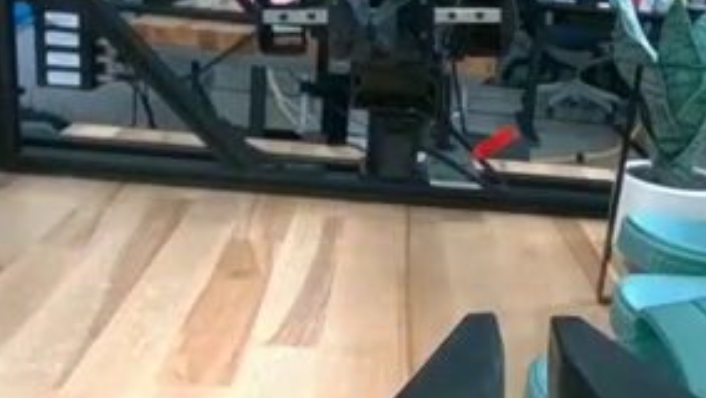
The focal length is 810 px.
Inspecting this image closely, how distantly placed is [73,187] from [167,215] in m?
0.108

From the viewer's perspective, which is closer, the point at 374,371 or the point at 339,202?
the point at 374,371

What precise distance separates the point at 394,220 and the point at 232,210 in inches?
5.49

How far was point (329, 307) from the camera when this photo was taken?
1.827 ft

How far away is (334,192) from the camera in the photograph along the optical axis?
76.4 cm

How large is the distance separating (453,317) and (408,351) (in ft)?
0.196

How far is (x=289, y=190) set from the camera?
2.518 feet

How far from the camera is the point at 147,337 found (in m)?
0.505

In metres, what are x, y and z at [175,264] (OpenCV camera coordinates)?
(-0.125, 0.047, 0.606)

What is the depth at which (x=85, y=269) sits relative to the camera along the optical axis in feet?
1.934

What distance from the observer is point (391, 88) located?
73.8cm

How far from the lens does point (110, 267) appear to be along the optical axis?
1.954 ft

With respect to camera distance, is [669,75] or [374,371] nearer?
[374,371]

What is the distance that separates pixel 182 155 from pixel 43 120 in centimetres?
15.0

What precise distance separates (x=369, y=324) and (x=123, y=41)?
1.170 feet

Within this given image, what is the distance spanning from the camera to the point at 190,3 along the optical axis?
1.986m

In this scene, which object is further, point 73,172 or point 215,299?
point 73,172

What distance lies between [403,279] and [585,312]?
5.31 inches

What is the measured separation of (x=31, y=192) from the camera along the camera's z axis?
0.731m

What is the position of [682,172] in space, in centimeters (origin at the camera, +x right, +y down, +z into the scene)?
(26.8, -2.1, 63.1)

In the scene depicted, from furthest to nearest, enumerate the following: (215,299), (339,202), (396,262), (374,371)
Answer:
(339,202) → (396,262) → (215,299) → (374,371)

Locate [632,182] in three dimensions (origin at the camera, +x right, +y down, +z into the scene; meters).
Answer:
(0.224, -0.013, 0.627)

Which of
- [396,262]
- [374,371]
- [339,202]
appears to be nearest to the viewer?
[374,371]
